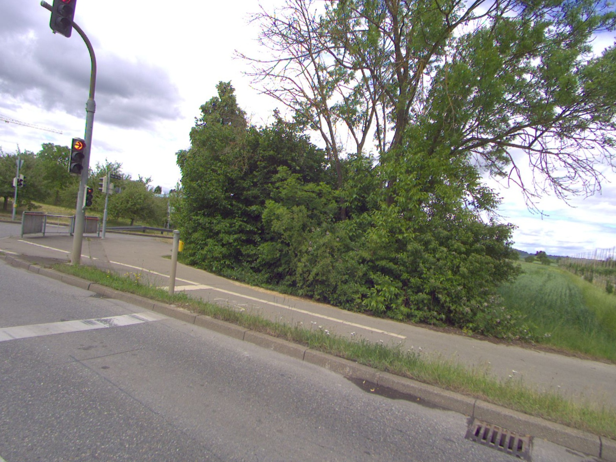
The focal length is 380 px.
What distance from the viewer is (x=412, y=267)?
10.2 m

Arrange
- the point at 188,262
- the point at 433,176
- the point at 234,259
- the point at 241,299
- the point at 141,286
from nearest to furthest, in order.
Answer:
1. the point at 141,286
2. the point at 241,299
3. the point at 433,176
4. the point at 234,259
5. the point at 188,262

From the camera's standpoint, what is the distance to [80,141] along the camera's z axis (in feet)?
30.3

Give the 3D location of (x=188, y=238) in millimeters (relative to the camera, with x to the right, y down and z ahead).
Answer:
(-4607, 279, 14646)

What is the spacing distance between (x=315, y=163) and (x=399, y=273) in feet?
21.2

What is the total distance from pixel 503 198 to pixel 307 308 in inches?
255

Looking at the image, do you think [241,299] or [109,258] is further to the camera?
[109,258]

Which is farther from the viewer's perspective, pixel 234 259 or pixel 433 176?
pixel 234 259

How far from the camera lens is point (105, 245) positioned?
1762 centimetres

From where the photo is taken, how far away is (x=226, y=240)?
41.2 ft

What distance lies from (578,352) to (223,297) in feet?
28.3

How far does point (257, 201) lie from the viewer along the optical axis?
53.0 ft

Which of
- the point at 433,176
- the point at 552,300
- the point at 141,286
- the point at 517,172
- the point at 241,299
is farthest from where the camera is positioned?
the point at 552,300

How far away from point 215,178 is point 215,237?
202 cm

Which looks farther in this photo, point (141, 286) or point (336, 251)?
point (336, 251)

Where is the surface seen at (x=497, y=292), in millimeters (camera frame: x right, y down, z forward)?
(5752, 1800, 11491)

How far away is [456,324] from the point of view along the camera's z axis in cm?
983

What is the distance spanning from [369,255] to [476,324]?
124 inches

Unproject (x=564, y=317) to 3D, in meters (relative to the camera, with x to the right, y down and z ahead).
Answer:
(8.23, 2.67, 12.15)

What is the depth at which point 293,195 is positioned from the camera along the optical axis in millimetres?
11706

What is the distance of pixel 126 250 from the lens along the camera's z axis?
16588 millimetres

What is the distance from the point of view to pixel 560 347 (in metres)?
9.15

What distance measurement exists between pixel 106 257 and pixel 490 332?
1238 centimetres
